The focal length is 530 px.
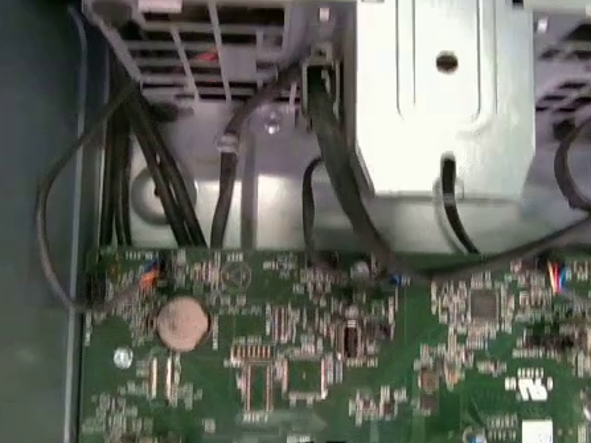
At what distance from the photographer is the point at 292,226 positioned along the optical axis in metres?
0.231

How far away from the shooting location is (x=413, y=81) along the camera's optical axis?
14.0cm

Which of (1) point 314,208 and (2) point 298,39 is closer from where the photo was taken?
(2) point 298,39

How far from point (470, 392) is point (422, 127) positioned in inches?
4.97

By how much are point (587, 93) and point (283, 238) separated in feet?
0.445

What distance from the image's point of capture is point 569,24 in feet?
0.509

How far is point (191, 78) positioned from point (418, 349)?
141mm

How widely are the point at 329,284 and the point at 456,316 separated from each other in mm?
55

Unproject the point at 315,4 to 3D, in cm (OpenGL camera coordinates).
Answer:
(0.5, 6.0, -14.7)

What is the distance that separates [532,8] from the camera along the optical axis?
0.147 meters

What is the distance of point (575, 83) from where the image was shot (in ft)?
0.662

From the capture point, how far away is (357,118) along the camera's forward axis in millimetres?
139

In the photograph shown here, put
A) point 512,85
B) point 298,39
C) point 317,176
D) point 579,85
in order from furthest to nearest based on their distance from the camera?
point 317,176
point 579,85
point 298,39
point 512,85

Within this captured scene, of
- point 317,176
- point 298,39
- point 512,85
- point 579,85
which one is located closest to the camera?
point 512,85

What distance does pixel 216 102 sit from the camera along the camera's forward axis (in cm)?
22.7

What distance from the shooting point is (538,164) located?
242 millimetres

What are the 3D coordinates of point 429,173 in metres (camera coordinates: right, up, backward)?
(0.035, 0.012, -0.138)

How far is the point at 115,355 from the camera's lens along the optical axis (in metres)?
0.204

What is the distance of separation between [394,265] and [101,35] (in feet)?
0.497

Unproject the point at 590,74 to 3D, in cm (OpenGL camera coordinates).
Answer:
(10.6, 5.3, -19.2)

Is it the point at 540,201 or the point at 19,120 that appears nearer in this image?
the point at 19,120

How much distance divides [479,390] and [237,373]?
100 millimetres

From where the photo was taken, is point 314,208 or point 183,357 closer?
point 183,357
